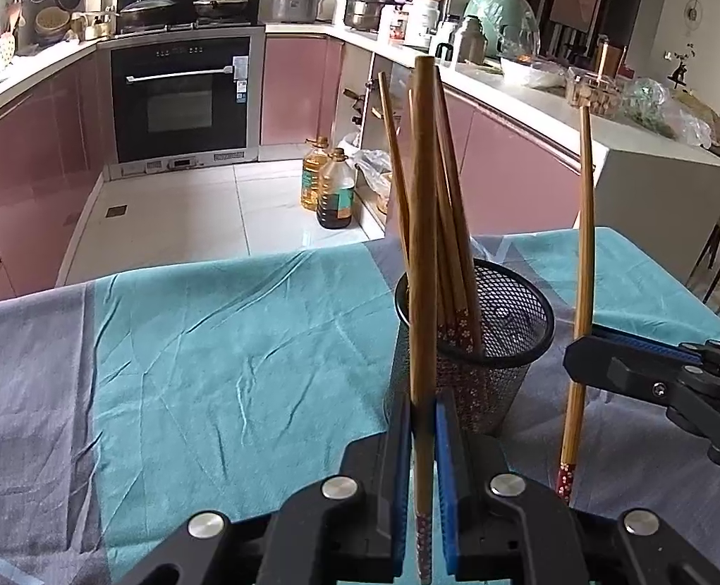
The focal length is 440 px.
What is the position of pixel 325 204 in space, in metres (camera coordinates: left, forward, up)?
(0.149, 1.793, 0.369)

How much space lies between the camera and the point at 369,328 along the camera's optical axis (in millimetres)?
328

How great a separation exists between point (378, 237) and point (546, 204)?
39.22 inches

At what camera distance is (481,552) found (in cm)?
6.1

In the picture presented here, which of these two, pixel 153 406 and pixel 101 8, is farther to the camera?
pixel 101 8

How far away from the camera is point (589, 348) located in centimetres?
13.8

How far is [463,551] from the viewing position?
0.203ft

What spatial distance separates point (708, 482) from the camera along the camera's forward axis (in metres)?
0.218

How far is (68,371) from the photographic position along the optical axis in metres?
0.260

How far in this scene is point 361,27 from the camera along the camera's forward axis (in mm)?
1780

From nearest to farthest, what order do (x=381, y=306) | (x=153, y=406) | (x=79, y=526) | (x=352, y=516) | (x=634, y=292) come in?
(x=352, y=516), (x=79, y=526), (x=153, y=406), (x=381, y=306), (x=634, y=292)

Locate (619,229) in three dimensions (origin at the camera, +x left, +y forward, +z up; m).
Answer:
(-0.488, 0.712, 0.122)

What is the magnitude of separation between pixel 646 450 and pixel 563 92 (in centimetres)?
99.8

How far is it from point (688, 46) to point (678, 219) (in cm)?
435.3

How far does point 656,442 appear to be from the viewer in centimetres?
24.8

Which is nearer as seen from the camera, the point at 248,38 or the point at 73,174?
the point at 73,174

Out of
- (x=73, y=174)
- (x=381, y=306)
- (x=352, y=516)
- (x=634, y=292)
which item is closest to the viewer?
(x=352, y=516)

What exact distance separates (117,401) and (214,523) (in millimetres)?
232

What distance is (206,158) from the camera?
2218mm

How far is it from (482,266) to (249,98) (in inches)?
86.63

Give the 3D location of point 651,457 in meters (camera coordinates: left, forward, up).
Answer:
(-0.202, 0.239, -0.118)

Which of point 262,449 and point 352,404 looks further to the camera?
point 352,404

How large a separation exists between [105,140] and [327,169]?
1.273 meters
